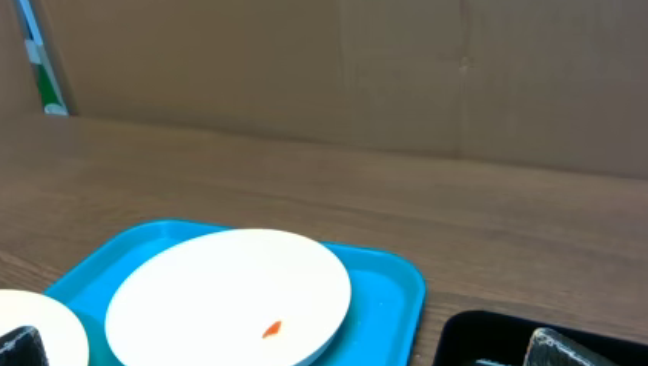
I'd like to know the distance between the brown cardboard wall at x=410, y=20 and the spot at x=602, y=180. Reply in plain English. The distance is about 0.275 metres.
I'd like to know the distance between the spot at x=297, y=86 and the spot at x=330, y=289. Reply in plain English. The distance is about 0.386 metres.
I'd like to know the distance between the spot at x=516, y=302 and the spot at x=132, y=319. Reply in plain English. The distance is about 0.294 metres.
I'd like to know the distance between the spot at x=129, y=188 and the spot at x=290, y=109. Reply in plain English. The distance is about 0.252 metres.
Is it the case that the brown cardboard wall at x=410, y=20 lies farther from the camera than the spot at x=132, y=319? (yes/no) Yes.
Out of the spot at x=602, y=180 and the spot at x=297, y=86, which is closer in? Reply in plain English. The spot at x=602, y=180 is in front.
